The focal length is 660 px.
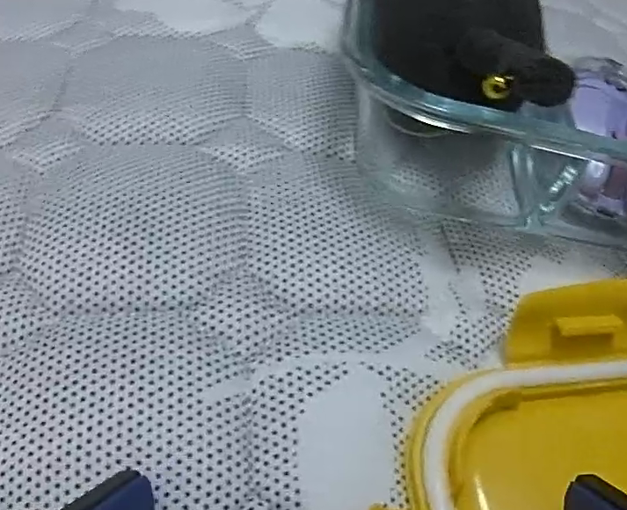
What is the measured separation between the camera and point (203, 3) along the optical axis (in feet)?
0.97

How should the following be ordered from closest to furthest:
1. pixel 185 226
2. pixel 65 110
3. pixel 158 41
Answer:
pixel 185 226 → pixel 65 110 → pixel 158 41

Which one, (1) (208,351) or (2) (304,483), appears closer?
(2) (304,483)

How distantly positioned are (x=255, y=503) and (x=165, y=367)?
0.04 meters

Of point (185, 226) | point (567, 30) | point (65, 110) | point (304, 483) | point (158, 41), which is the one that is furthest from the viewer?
point (567, 30)

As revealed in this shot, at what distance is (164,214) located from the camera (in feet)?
0.69

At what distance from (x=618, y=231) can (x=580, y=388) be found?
0.09 m

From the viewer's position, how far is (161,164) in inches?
8.88

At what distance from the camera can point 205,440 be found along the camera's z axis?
16.5cm

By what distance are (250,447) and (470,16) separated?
0.502ft

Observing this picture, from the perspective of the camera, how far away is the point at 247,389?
17.7 cm

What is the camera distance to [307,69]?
0.900ft

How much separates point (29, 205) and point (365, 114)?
0.438ft

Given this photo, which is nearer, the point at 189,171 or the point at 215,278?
the point at 215,278

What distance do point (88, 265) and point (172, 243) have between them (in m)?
0.03

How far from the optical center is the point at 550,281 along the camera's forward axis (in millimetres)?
219

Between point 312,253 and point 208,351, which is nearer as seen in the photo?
point 208,351

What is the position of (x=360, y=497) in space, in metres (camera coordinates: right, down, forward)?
(0.012, 0.062, 0.162)

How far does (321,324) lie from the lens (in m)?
0.19

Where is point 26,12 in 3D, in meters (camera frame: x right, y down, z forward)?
(-0.135, -0.116, 0.276)

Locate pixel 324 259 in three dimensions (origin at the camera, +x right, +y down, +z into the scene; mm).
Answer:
(4, 1, 209)

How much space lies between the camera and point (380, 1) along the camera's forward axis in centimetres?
23.2

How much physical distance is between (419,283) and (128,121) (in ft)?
0.40
